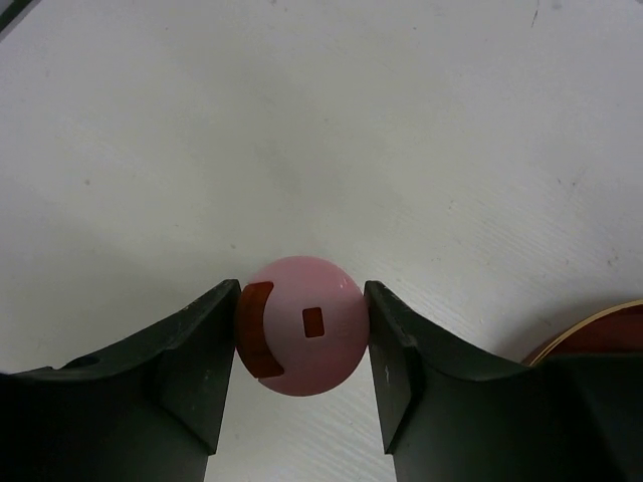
1. What is the depth value of pixel (x=328, y=193)?
25.5 cm.
2. In terms of distance to the camera, which is greater: pixel (x=445, y=281) or pixel (x=550, y=34)?
Pixel (x=550, y=34).
3. Distance of pixel (x=316, y=86) from the lens?
26.8 cm.
4. Quick sanity check: pixel (x=332, y=68) more than 40 cm out from the camera? True or false?
False.
5. How far into the scene is pixel (x=297, y=178), counting from the camera?
25.4 cm.
6. Need depth of pixel (x=56, y=84) from the camera.
24.9 cm.
7. What is the direct line distance between pixel (x=332, y=68) and pixel (x=550, y=34)?
17.5 cm.
